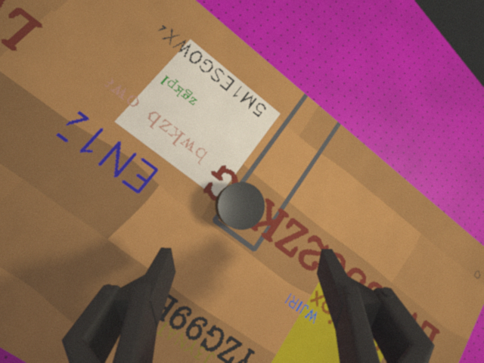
I need the distance from the fingertips to the cylinder.
A) 0.04 m B) 0.06 m
A
Which way is point (305, 180), left or right of the gripper jaws?
A) left B) right
B
How far is point (357, 238) laterally from where the fingertips are?
A) right 0.09 m B) left 0.09 m
A
How do I reposition the tool tip sideways and up or down so it's aimed at point (196, 54)?
A) left 0.04 m and down 0.10 m B) right 0.04 m and up 0.10 m C) left 0.04 m and up 0.10 m D) right 0.04 m and down 0.10 m
C
What vertical jog, in the tool frame, puts the fingertips in line with point (305, 180)? Use meters. A rough figure will do.
Up 0.01 m
How far away does point (357, 238) sit from the point where this was shot?
A) 0.20 m B) 0.37 m C) 0.68 m
A
